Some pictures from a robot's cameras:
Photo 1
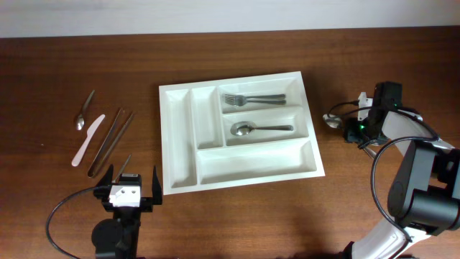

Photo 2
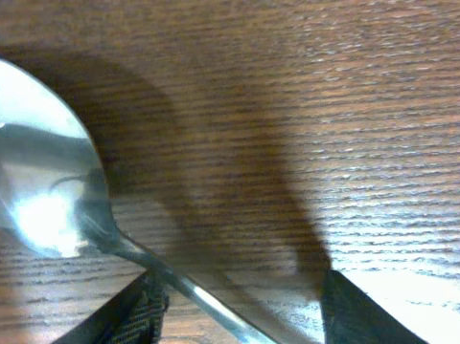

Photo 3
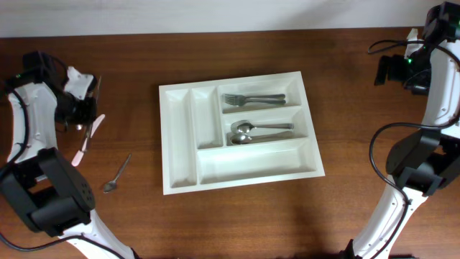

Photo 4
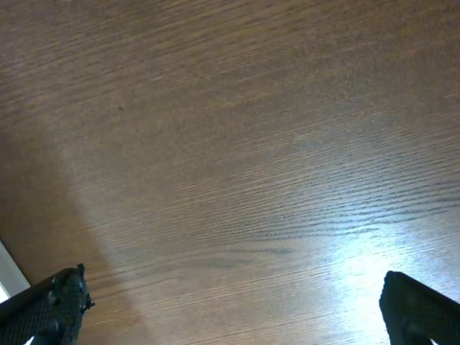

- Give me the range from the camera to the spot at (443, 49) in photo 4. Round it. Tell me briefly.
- Maybe 9 in.
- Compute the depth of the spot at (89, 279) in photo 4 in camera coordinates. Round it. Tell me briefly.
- 11 in.
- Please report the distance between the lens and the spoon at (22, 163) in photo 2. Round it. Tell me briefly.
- I'd say 3 in.
